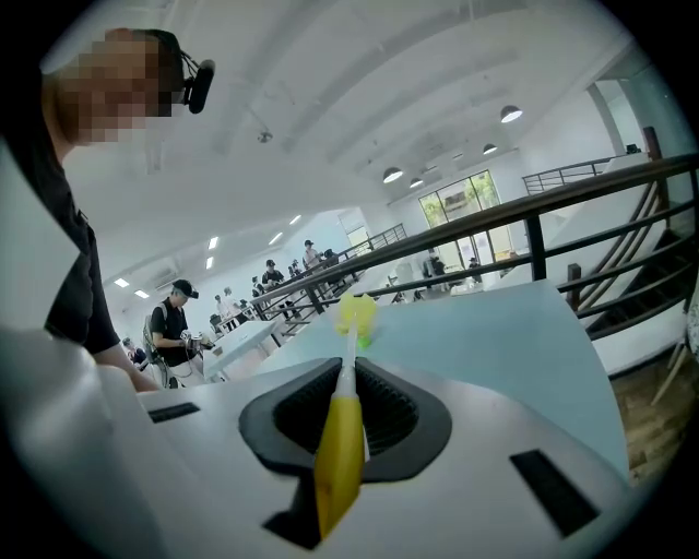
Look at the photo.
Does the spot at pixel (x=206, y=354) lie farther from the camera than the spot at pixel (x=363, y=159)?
Nope.
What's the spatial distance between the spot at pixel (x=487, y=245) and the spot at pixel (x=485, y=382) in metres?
7.2 m.
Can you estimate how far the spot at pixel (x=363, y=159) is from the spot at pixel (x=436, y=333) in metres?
5.3 m.
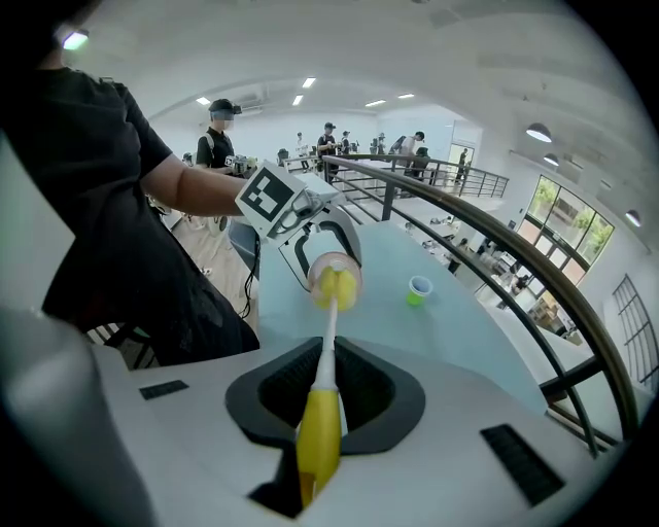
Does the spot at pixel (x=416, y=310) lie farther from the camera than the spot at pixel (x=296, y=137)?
Nope.
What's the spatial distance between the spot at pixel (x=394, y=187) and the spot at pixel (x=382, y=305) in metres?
0.9 m.
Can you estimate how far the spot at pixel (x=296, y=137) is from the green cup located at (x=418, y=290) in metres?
6.4 m.
